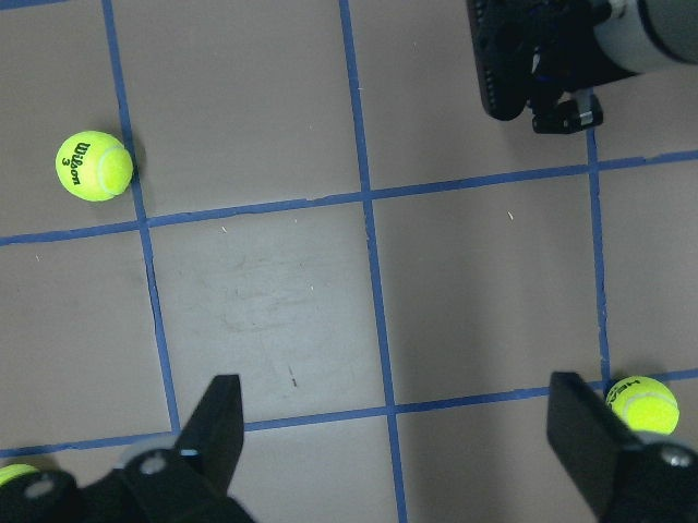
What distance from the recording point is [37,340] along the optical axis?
55.0 cm

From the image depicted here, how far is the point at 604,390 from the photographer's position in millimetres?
560

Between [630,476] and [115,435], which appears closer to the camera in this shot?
[630,476]

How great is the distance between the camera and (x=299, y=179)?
0.53 m

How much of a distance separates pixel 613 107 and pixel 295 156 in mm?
333

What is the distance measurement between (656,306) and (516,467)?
0.767 ft

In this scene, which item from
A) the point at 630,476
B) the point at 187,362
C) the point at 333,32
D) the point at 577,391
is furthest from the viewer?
the point at 187,362

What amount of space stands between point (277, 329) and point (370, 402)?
0.13m

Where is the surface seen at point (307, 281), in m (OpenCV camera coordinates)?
(-0.054, 0.024, 0.545)

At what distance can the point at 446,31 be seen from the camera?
51.8 cm

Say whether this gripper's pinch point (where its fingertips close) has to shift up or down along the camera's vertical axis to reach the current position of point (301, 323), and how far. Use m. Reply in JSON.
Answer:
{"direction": "down", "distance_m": 0.030}

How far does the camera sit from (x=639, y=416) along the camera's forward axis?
0.50m

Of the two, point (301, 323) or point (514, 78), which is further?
point (301, 323)

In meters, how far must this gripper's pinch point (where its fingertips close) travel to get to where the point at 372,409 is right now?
0.42

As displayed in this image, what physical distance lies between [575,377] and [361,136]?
42.7cm

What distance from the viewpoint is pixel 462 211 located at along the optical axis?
0.54 meters

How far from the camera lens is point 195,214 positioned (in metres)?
0.54

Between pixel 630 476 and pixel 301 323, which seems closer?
pixel 630 476

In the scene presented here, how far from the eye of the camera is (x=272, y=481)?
570 millimetres

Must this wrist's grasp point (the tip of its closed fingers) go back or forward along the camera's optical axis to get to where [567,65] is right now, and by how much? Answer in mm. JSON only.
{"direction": "forward", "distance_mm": 116}

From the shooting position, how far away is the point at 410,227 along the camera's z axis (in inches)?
21.24

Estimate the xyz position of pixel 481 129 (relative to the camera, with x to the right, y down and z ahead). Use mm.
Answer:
(128, -135, 528)

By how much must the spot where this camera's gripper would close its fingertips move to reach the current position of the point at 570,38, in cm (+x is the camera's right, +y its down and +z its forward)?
(9.9, -15.4, 10.6)

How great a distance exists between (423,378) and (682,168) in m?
0.35

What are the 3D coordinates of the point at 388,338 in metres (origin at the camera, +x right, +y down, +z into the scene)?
(0.033, 0.085, 0.552)

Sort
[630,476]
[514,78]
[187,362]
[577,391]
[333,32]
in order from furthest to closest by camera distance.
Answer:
1. [187,362]
2. [333,32]
3. [514,78]
4. [577,391]
5. [630,476]

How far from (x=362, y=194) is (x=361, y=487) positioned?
1.070 ft
